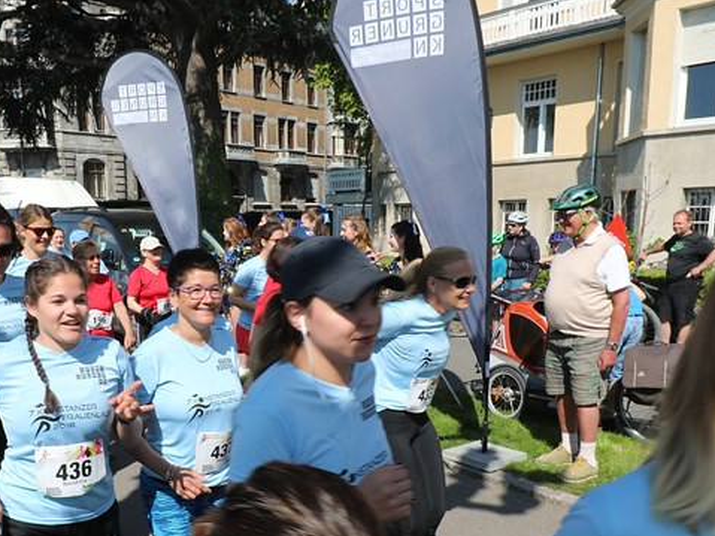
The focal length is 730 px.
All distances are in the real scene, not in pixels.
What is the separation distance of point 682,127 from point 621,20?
13.5ft

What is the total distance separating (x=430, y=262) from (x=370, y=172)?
2419 centimetres

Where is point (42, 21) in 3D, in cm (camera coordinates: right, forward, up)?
(-912, 2100, 696)

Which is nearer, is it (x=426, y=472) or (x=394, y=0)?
(x=426, y=472)

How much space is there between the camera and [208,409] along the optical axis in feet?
10.8

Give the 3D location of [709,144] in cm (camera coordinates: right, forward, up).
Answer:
(761, 1788, 256)

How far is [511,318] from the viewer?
7799 millimetres

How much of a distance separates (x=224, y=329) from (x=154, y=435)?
0.64 m

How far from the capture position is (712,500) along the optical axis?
1217 millimetres

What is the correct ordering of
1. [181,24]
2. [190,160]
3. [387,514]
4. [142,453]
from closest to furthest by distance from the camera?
[387,514] < [142,453] < [190,160] < [181,24]

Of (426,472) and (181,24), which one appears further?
(181,24)

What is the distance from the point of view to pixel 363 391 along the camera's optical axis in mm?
2759

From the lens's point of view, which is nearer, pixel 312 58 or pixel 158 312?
pixel 158 312

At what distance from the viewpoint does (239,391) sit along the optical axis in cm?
345

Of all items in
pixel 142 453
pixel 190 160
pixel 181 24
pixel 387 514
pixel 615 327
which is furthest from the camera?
pixel 181 24

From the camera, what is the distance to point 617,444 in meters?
6.99

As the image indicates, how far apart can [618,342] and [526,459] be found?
130cm

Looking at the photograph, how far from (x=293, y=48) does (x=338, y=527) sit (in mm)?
20427

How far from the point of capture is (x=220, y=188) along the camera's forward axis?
2027cm

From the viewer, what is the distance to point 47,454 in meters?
2.82

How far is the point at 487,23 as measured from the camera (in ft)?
80.2

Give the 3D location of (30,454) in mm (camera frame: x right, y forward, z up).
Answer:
(-1373, 2828, -779)

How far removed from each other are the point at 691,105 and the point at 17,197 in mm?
16092
